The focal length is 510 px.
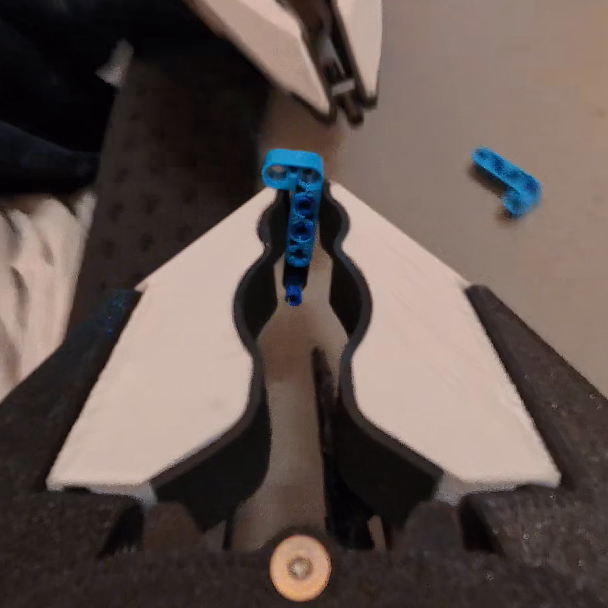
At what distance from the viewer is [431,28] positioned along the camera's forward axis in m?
0.24

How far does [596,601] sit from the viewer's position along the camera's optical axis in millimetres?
53

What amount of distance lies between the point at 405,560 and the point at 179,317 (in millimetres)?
52

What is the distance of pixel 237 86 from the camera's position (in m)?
0.26

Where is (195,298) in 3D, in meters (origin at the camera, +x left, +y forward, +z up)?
(0.020, 0.093, 0.002)

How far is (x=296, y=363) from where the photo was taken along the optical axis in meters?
0.22

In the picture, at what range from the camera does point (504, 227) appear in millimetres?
195

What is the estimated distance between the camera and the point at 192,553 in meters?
0.06

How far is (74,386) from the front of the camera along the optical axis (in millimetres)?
78

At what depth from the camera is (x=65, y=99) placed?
1.209 feet

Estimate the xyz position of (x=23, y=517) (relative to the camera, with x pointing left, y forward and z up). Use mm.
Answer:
(33, 64, -24)

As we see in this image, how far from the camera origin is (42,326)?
322mm

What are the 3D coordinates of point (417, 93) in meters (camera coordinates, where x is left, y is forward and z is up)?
(-0.053, 0.229, 0.101)
